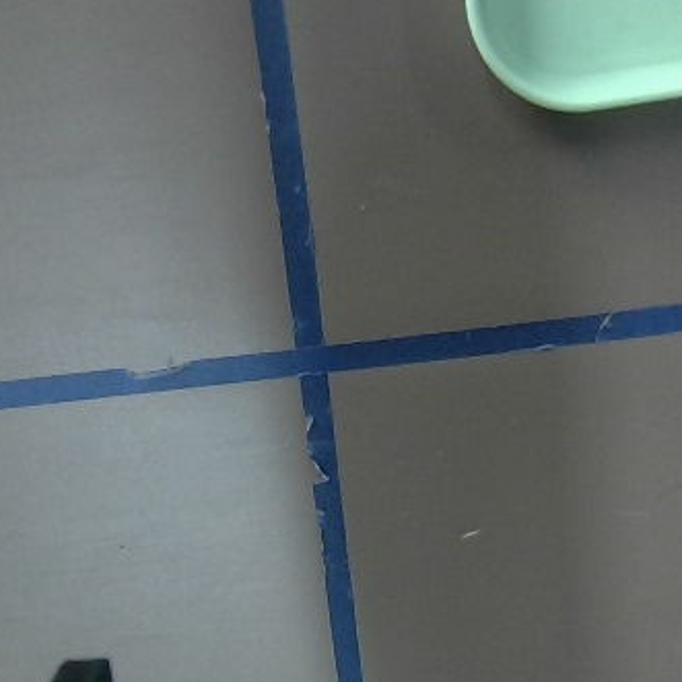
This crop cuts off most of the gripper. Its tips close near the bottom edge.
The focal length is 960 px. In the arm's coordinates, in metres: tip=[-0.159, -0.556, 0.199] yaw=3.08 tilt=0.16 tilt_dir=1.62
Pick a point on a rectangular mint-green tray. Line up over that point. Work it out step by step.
Rectangular mint-green tray: pixel (584, 29)
Where the gripper would land: (367, 365)
Error right in the image ≈ 0.066 m
Error up in the image ≈ 0.105 m
Image right, in the arm's axes = (cos(yaw), sin(yaw)) = (cos(3.08), sin(3.08)) = (-0.998, 0.062)
Image up, in the arm's axes = (-sin(yaw), cos(yaw)) = (-0.062, -0.998)
Move = error right × image right + error up × image up = 0.066 × (-0.998, 0.062) + 0.105 × (-0.062, -0.998) = (-0.072, -0.101) m
Target = tip + move = (-0.159, -0.556) + (-0.072, -0.101) = (-0.231, -0.657) m
Length of the move = √((-0.072)² + (-0.101)²) = 0.124 m
Lined up before moving (within 0.02 m)? 0.124 ≥ 0.02, so no
